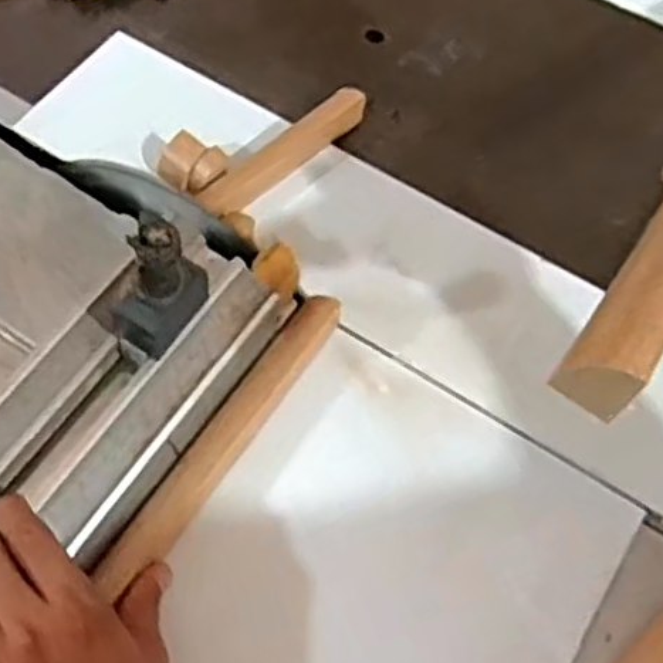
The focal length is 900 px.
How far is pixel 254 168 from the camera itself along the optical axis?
62.3cm

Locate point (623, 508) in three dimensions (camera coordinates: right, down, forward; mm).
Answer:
(163, 101, 526)

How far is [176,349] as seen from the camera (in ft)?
1.52

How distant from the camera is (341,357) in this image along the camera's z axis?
542mm

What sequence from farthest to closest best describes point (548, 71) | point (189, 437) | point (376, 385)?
point (548, 71)
point (376, 385)
point (189, 437)

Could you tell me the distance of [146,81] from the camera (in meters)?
0.64

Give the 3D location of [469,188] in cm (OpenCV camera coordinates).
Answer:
(9.1, -9.7, 63.9)

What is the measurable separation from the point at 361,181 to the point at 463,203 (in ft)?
0.23

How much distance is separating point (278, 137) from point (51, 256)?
181mm

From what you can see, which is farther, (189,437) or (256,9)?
(256,9)

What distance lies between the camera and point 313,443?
1.676ft

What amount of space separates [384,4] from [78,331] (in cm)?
39.2

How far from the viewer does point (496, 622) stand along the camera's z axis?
484 millimetres

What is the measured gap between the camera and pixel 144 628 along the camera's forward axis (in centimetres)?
41.5

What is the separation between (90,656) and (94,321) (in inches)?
6.91

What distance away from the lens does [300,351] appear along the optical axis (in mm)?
529

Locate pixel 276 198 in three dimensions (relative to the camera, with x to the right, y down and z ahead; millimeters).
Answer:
(-39, -88, 606)

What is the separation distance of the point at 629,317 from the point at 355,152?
323mm

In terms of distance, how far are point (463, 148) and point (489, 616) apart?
32.7 centimetres

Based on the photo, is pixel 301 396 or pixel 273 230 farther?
pixel 273 230

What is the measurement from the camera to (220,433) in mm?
498

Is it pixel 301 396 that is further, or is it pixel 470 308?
pixel 470 308

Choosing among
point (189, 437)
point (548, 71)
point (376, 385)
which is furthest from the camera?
point (548, 71)
